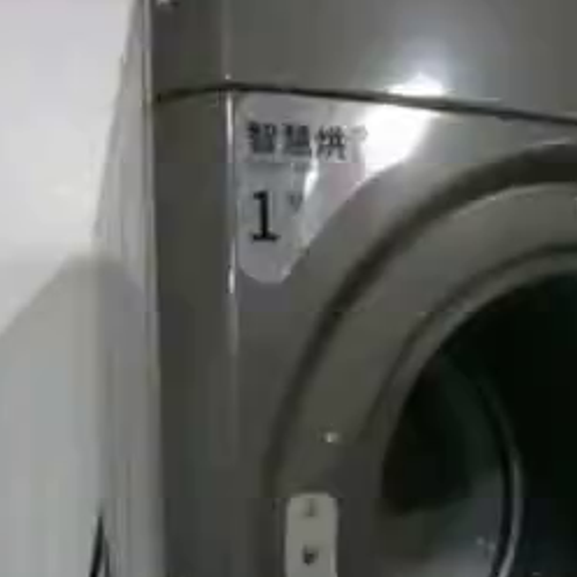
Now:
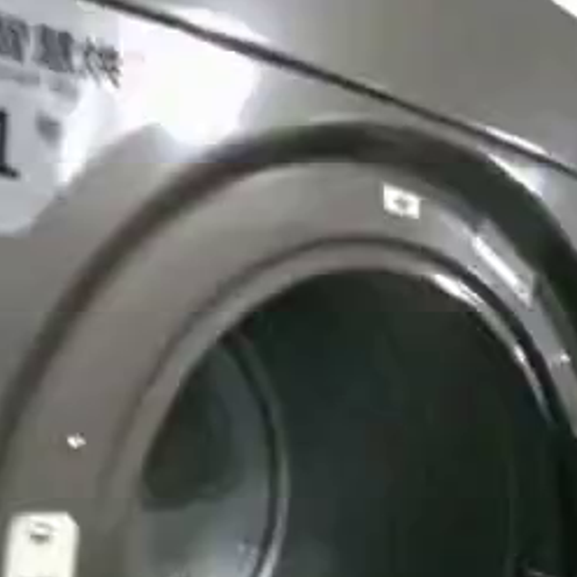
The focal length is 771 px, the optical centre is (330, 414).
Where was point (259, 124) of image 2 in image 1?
[460, 165]
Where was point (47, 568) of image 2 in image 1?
[316, 537]
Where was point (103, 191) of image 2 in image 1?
[339, 241]
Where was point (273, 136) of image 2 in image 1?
[473, 173]
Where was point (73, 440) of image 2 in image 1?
[329, 436]
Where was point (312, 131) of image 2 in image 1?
[507, 163]
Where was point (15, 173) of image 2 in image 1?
[274, 237]
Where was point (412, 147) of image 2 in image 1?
out of view
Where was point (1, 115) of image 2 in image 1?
[263, 195]
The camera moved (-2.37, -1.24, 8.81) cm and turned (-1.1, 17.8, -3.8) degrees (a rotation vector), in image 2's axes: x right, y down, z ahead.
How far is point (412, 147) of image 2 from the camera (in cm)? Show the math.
Match in image 1: out of view, so can't triangulate
Depth ≈ 54.2 cm
